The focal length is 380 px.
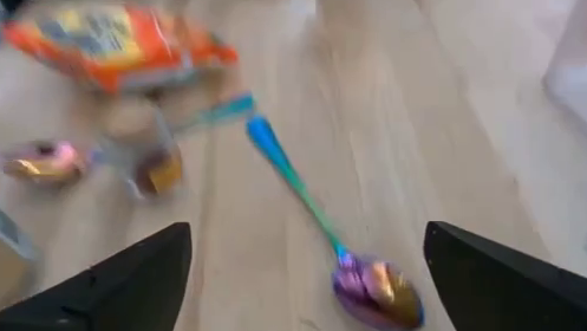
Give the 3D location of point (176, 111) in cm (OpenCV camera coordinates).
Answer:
(-9.0, -4.1, 28.7)

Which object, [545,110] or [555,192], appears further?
[545,110]

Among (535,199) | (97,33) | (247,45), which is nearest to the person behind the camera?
(535,199)

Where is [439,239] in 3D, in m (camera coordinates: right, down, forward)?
(0.037, 0.019, 0.100)

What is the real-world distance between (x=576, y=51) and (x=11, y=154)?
0.413 meters

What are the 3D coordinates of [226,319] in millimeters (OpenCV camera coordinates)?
(-34, 78, 188)

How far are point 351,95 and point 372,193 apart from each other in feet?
0.305

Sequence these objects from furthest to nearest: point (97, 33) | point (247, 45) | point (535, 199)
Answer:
1. point (247, 45)
2. point (97, 33)
3. point (535, 199)

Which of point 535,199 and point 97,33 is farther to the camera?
point 97,33

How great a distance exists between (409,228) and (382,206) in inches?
0.80

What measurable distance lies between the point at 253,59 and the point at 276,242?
178 millimetres

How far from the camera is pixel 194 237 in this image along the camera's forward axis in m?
0.218

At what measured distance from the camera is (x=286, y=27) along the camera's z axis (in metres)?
0.361

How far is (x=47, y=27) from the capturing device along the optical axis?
0.278m

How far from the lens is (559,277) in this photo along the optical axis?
0.072 m

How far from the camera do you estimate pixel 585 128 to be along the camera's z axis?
0.880ft

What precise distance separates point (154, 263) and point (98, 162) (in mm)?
208

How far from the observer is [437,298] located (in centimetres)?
19.6

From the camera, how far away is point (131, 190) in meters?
0.226

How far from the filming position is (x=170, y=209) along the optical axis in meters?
0.230

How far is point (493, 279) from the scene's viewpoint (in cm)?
8.0

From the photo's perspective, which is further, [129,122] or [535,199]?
[535,199]

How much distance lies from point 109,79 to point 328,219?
171mm
